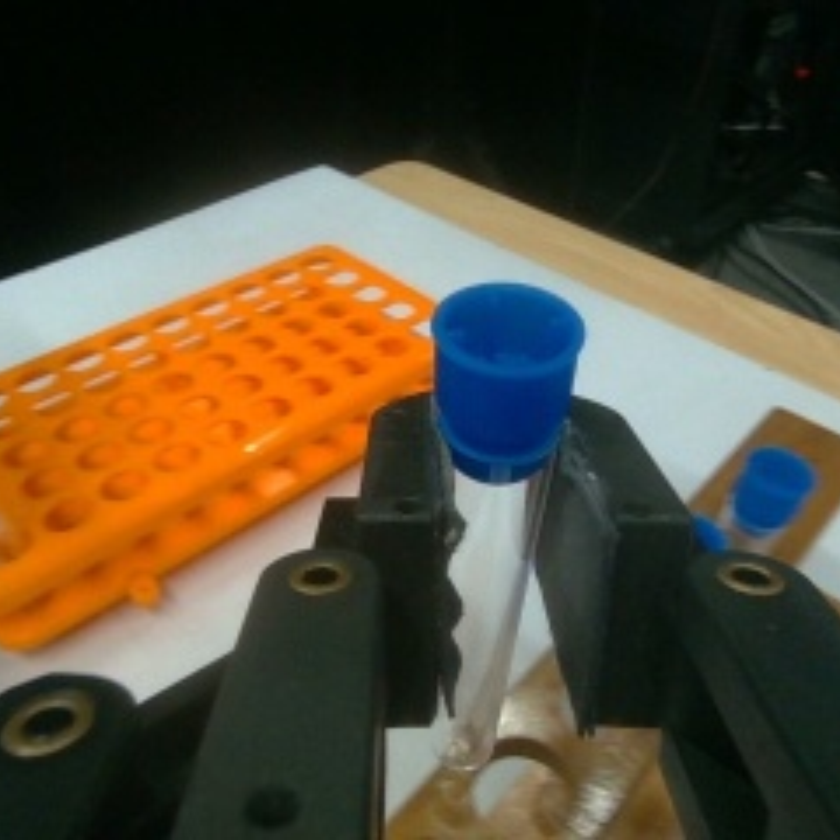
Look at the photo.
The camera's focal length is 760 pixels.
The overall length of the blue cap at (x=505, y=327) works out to 2.0 centimetres.
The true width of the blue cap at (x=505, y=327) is 1.3 centimetres.
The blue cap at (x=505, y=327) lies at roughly 7.7 centimetres from the camera.
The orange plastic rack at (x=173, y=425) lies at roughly 31.6 centimetres from the camera.
